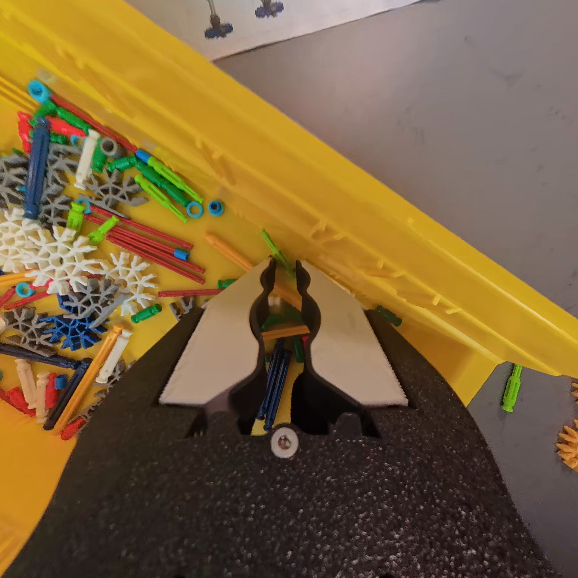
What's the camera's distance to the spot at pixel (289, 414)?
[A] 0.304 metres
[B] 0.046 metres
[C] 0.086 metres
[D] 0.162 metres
D
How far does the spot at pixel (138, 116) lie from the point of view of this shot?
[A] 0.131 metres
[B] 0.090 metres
B
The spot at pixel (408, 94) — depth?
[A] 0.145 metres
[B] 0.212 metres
A
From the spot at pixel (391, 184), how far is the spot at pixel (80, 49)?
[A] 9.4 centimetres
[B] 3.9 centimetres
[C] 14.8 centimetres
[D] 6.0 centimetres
C
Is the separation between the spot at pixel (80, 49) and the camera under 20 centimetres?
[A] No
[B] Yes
B
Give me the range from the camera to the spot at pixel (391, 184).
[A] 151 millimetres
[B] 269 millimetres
A
